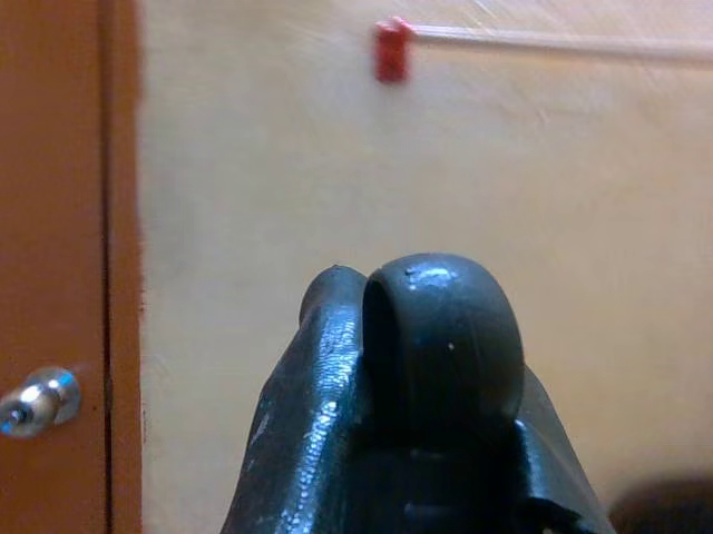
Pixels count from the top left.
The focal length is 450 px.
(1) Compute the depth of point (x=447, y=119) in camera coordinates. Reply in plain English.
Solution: It's roughly 0.511 metres from the lens.
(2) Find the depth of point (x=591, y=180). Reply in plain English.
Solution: Around 0.532 metres.
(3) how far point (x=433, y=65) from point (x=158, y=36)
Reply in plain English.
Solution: Looks like 0.306 metres.
